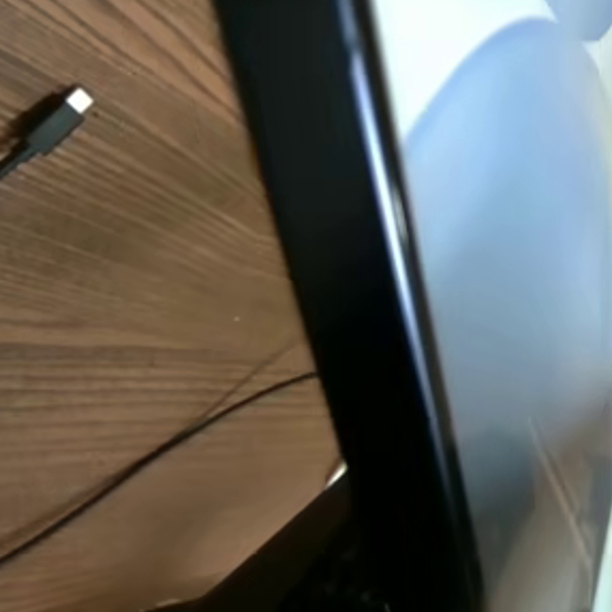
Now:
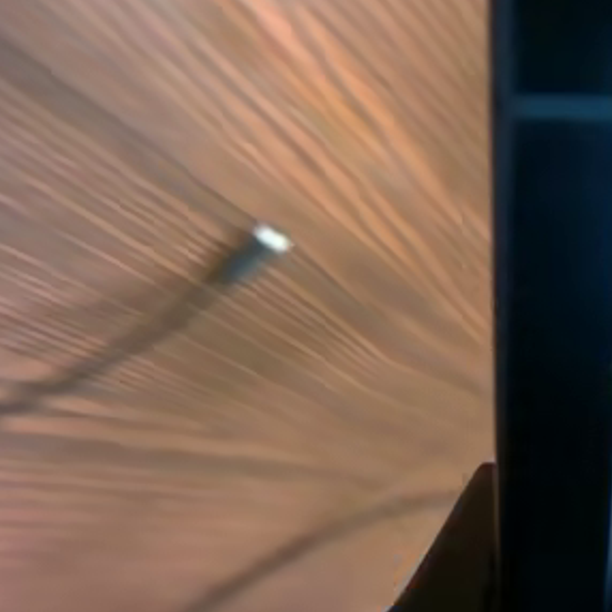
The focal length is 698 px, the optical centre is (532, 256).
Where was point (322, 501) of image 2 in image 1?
[205, 383]
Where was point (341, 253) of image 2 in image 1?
[170, 114]
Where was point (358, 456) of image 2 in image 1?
[237, 335]
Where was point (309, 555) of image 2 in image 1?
[202, 437]
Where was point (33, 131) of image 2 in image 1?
out of view
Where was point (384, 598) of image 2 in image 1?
[295, 471]
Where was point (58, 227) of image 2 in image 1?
out of view
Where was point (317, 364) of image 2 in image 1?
[168, 240]
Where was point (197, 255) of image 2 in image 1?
out of view
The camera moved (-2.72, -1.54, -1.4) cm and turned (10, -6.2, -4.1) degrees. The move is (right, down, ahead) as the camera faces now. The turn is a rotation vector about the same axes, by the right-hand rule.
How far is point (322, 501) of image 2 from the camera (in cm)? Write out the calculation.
In image 1: (205, 383)
Lens distortion: small
With the camera's turn undone = (205, 383) rotated by (-10, 6.2, 4.1) degrees = (268, 484)
Parallax in x = 268 - 322 = -54 px
Pixels from centre = 268 - 532 = -264 px
Depth = (focal length * move right - pixels from centre * move ahead) / parallax = (698 * (-2.72) - (-264) * (-1.4)) / (-54) = (-1898.56 - 369.6) / (-54) = -2268.16 / (-54) = 42.0 cm
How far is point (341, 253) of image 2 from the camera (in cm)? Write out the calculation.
In image 1: (170, 114)
Lens distortion: small
With the camera's turn undone = (170, 114) rotated by (-10, 6.2, 4.1) degrees = (274, 220)
Parallax in x = 274 - 341 = -67 px
Pixels from centre = 274 - 532 = -258 px
Depth = (focal length * move right - pixels from centre * move ahead) / parallax = (698 * (-2.72) - (-258) * (-1.4)) / (-67) = (-1898.56 - 361.2) / (-67) = -2259.76 / (-67) = 33.7 cm
